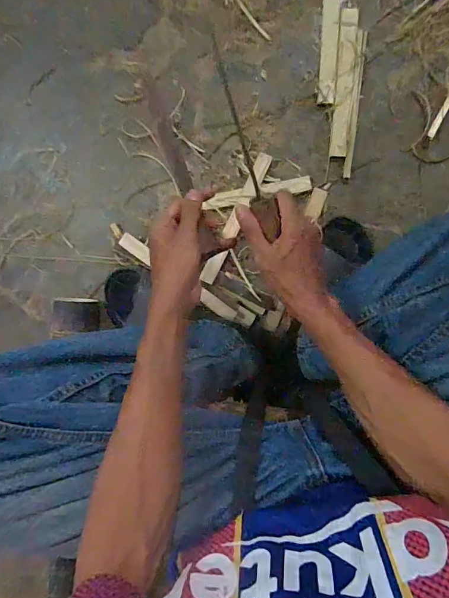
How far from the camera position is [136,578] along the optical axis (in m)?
0.311

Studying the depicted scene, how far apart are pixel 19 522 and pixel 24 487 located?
0.117 ft

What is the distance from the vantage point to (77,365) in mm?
443

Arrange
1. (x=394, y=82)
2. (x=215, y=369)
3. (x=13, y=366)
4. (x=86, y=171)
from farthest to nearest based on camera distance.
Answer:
(x=86, y=171)
(x=394, y=82)
(x=215, y=369)
(x=13, y=366)

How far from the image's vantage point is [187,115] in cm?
62.8

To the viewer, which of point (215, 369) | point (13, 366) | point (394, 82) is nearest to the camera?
point (13, 366)

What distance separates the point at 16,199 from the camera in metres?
0.675

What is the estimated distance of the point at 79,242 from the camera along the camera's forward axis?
0.664 meters

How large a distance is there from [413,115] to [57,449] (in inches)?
25.43

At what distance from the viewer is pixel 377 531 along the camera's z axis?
0.846 feet

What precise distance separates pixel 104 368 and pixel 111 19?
1.815ft

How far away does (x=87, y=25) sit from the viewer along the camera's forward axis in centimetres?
62.9

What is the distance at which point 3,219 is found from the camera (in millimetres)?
679

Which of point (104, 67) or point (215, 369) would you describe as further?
point (104, 67)

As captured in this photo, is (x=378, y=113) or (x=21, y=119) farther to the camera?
(x=21, y=119)

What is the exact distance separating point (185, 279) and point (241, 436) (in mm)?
179

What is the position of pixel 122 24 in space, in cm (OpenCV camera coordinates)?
(-16.2, -43.8, 62.6)

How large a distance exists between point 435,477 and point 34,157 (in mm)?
715

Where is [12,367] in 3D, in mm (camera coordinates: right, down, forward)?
(-218, 70, 412)

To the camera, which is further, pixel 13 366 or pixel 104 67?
pixel 104 67

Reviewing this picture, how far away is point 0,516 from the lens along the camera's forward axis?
0.349 m

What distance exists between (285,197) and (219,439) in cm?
27.6

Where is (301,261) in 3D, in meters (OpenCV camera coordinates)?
(0.084, -0.040, 0.417)
